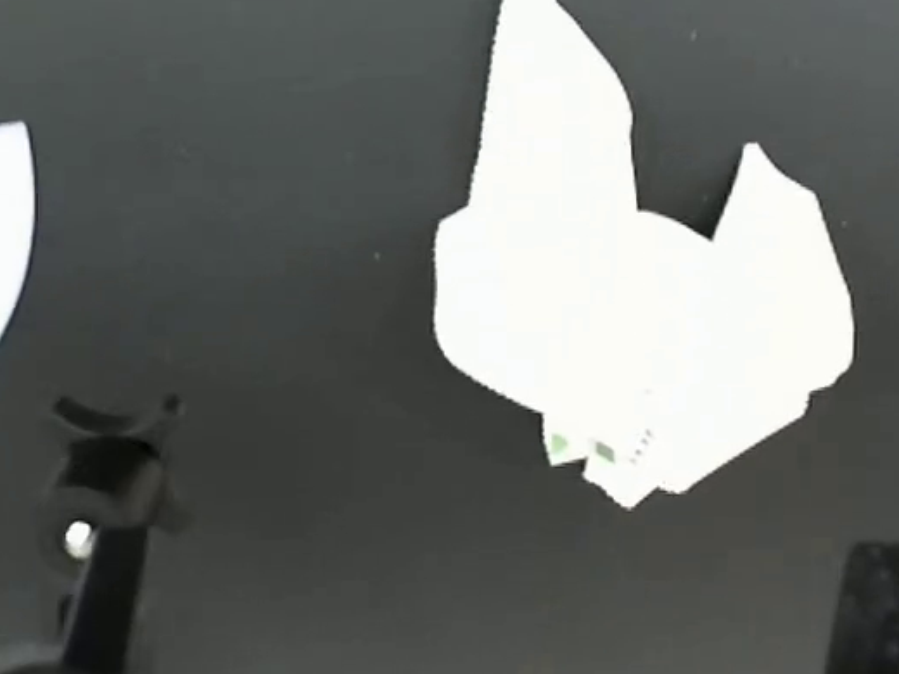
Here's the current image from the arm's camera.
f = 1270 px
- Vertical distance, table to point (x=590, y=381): 0 mm.
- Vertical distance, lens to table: 464 mm.
